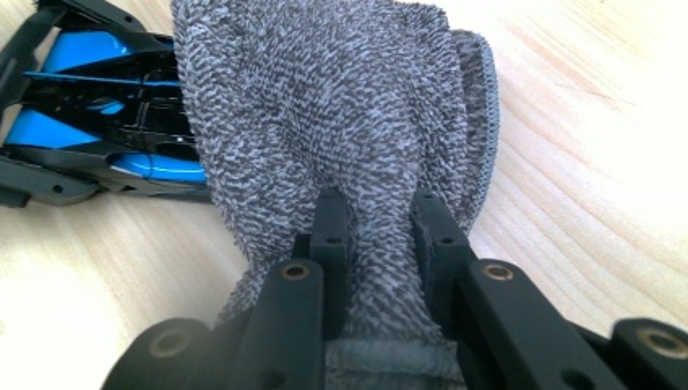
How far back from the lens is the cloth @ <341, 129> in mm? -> ~94 mm.
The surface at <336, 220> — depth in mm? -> ~81 mm.
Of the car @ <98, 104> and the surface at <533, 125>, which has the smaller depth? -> The car @ <98, 104>.
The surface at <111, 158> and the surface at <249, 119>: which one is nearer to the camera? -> The surface at <249, 119>.
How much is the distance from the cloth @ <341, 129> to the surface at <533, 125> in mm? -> ~105 mm.
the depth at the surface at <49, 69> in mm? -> ~135 mm.
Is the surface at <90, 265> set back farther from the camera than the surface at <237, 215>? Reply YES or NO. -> YES.
